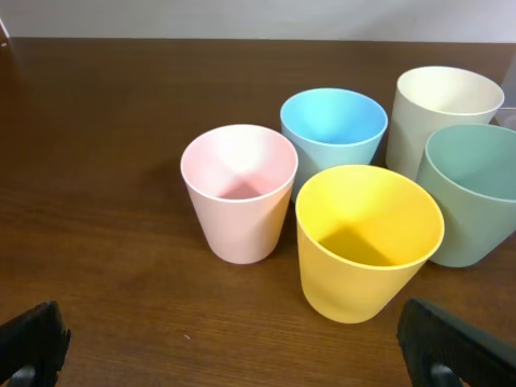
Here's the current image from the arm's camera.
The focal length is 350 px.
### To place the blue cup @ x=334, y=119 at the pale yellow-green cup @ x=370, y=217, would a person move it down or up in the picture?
Down.

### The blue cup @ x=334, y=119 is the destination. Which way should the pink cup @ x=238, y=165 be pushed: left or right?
Right.

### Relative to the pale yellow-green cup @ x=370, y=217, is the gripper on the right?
No.

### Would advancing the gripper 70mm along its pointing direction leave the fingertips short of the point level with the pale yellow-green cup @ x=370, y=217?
Yes.

